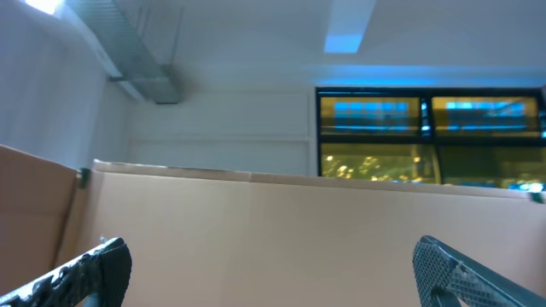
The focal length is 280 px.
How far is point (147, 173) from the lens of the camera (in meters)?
0.866

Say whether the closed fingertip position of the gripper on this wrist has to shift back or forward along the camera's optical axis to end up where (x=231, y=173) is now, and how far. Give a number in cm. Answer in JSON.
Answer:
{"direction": "forward", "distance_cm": 78.6}

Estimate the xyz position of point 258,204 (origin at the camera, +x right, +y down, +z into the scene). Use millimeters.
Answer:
(-45, 156, 867)

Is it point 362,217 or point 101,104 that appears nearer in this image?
point 362,217

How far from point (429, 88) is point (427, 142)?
545mm

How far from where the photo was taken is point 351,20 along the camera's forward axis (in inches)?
82.87

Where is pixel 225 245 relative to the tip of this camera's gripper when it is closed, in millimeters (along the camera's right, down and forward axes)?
(-143, 240, 738)

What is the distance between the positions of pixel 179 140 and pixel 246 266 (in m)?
1.785

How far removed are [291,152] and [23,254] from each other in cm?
196.0

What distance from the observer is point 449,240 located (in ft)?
2.834

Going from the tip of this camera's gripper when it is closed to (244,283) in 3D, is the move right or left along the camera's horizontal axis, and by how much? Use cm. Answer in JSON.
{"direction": "left", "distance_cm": 8.4}

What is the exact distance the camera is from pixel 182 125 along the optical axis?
241.6cm

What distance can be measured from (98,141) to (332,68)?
6.593ft

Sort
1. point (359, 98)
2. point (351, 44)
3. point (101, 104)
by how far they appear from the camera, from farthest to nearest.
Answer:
point (359, 98) > point (351, 44) > point (101, 104)

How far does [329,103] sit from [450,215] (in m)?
1.952

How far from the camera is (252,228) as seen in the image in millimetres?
850

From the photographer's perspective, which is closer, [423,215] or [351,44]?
[423,215]

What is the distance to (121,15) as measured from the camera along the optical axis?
5.720 ft

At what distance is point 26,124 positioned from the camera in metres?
1.765

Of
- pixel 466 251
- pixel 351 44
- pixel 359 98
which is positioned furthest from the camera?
pixel 359 98

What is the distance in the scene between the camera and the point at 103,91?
2.173 meters

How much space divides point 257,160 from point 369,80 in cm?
132.2

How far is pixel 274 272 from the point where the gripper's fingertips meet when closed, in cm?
79.4

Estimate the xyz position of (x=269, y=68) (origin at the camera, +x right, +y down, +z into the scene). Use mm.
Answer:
(-37, -747, 2415)

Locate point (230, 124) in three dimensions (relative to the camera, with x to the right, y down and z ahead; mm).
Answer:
(-374, -258, 2437)

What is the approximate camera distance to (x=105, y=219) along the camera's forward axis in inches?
32.12

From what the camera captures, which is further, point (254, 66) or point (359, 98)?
point (359, 98)
